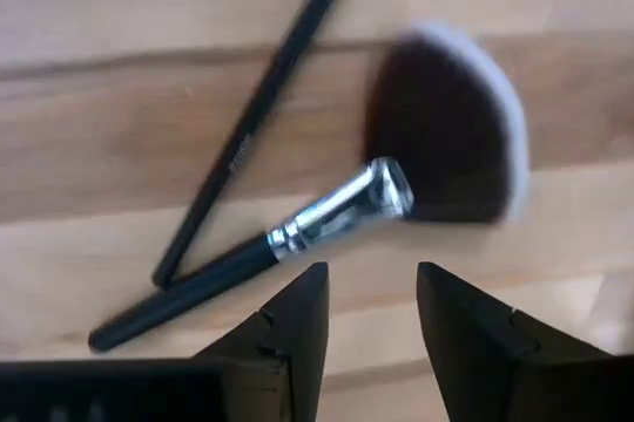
(1) How far is the brush near (444, 104) laterally from where the fingertips are? No need to be exact.
Solution: right: 2 centimetres
(2) Would moving the gripper 4 centimetres in its pointing direction leave it still before the brush near (444, 104)? Yes or no?
Solution: no
